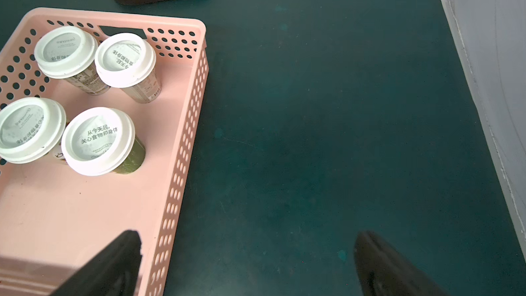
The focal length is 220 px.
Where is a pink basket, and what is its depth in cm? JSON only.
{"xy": [14, 225], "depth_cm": 27.9}
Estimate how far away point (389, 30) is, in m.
0.406
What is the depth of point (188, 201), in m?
0.290
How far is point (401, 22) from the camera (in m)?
0.414
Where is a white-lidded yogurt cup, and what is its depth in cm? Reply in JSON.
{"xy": [65, 49], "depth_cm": 29.8}
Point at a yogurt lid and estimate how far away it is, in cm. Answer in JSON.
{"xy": [28, 125], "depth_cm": 25.8}
